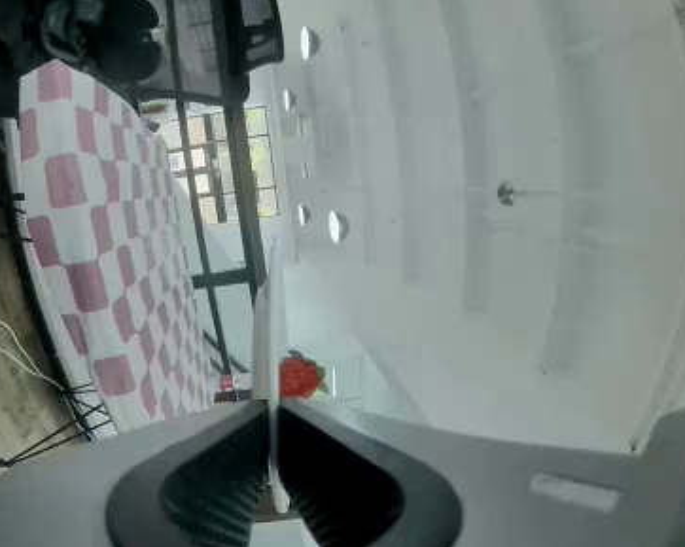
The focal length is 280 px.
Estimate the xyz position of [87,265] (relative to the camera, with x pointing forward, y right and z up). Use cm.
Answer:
(35.9, -42.4, 1.1)

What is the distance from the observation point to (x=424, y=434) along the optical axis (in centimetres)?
8.4

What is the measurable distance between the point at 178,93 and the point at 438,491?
3.542 ft

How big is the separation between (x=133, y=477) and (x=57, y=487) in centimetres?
2.0

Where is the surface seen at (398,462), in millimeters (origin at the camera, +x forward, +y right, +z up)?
(71, 17, -50)

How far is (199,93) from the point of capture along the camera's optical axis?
770mm

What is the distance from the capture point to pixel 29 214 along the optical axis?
288 mm

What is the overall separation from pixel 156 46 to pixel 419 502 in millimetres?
1152

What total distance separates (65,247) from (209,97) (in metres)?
0.723

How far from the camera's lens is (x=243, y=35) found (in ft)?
2.517

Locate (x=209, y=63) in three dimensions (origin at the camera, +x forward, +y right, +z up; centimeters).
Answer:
(75.2, -40.6, 71.8)

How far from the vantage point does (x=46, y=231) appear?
0.309m

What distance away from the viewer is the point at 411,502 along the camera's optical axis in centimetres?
5.6

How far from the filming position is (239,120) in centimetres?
96.7

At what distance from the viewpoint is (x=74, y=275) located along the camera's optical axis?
0.349m

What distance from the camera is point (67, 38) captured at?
1.202 ft

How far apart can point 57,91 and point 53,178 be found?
0.153 meters
